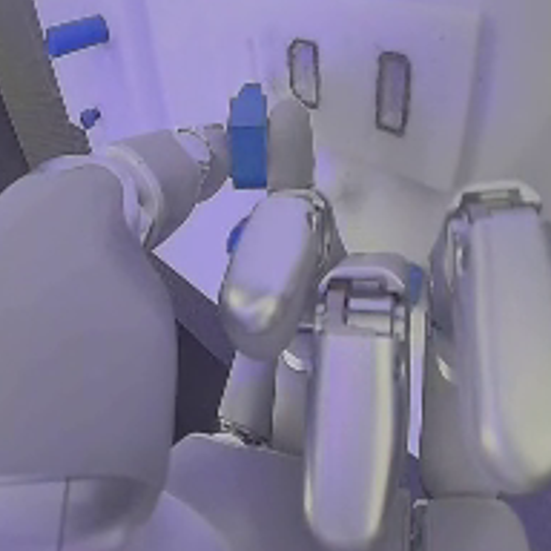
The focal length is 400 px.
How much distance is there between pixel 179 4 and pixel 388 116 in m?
0.12

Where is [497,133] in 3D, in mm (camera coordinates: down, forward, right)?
(-35, 115, 74)

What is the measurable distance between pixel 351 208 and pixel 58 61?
261 millimetres

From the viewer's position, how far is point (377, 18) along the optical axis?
0.11 metres

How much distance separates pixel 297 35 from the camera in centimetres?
13.6

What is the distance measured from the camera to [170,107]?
0.725 ft

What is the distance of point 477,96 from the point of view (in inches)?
4.42

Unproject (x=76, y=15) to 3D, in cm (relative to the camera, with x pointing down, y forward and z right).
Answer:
(-14.2, 21.7, -13.3)

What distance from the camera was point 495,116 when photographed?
0.11m

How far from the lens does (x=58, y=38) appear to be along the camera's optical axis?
0.590 ft

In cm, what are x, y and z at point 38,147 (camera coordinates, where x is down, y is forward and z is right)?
(-15.5, 51.1, -36.3)

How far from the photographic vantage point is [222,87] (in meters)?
0.18

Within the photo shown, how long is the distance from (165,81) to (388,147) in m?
0.14

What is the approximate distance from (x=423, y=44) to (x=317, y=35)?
0.131 feet

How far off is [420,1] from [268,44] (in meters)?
0.06

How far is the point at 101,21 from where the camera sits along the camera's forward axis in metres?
0.20

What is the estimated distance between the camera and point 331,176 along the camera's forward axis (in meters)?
0.17
